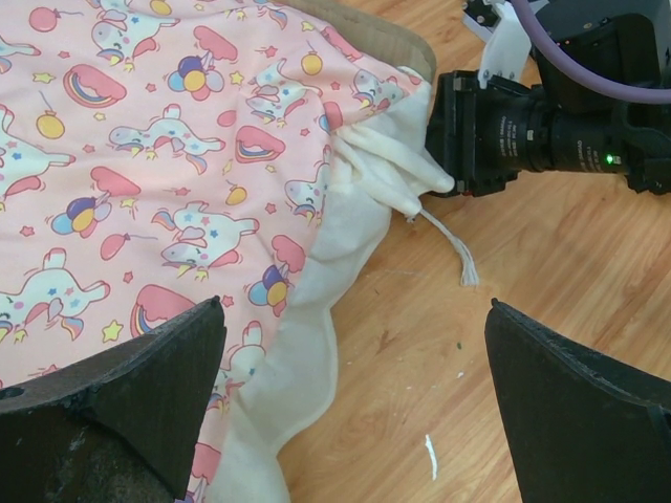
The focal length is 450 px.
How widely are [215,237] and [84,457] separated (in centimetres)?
19.6

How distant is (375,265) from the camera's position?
1.401 ft

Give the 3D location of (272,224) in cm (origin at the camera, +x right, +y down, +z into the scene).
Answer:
(-3.7, -1.6, 26.8)

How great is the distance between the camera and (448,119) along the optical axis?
0.36m

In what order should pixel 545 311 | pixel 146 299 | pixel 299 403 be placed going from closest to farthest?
pixel 146 299 → pixel 299 403 → pixel 545 311

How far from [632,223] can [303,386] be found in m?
0.39

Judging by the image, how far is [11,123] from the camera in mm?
270

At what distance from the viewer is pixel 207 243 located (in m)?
0.26

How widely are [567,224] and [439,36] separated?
0.29 m

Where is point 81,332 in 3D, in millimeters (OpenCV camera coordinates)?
(-128, 41, 233)

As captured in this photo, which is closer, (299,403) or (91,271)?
(91,271)

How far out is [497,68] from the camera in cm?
35.0

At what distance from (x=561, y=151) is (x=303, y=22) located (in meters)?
0.21

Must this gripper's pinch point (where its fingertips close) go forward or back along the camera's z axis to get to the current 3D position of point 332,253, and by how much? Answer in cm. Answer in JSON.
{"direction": "forward", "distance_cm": 14.5}

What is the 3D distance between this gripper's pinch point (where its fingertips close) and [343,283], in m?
0.17

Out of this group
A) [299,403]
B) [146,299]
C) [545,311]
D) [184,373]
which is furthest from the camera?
[545,311]

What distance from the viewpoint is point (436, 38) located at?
1.843ft

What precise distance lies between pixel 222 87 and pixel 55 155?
112 millimetres

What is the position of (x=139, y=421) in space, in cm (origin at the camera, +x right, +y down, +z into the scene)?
(-3.9, 3.4, 9.2)

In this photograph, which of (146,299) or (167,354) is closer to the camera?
(167,354)

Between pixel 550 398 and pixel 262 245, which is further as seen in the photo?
pixel 262 245

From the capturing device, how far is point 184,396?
0.12 metres

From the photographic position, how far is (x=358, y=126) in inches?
12.56

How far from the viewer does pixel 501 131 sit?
336mm

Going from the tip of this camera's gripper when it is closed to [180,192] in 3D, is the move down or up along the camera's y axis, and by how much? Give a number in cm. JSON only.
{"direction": "up", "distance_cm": 5.5}

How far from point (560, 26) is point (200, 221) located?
0.770 feet

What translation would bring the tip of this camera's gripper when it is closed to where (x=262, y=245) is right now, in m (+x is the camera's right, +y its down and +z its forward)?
(-0.048, -0.022, 0.115)
